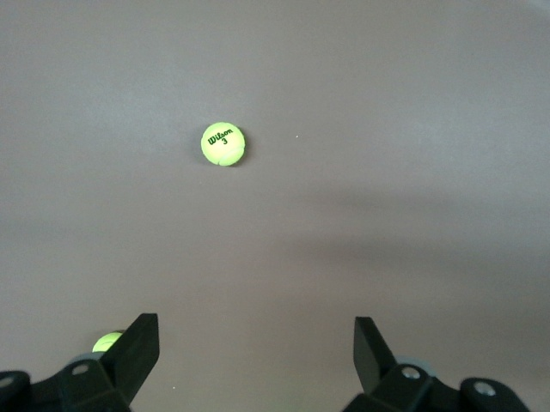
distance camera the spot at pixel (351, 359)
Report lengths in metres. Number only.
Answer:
0.642
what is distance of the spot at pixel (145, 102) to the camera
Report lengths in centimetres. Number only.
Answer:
55.3
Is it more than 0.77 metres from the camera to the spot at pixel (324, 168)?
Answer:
no
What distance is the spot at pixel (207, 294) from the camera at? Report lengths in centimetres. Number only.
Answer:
61.3
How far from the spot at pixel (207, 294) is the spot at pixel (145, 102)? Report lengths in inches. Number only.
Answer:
13.9
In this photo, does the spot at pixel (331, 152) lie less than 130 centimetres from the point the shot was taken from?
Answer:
yes
